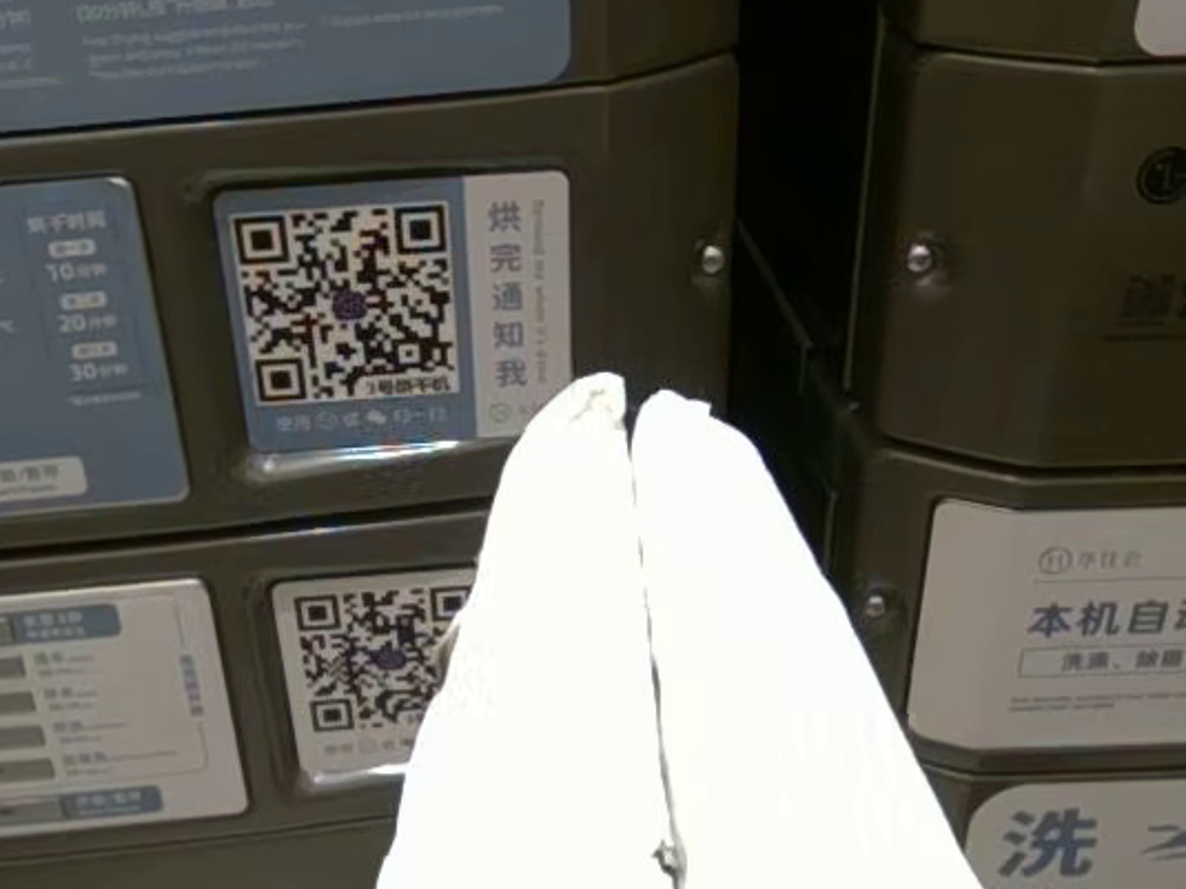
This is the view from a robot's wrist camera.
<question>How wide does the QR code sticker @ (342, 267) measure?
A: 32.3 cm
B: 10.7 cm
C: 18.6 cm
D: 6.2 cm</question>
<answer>D</answer>
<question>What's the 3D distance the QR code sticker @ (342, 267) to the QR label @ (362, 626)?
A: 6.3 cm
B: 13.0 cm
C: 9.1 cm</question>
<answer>B</answer>
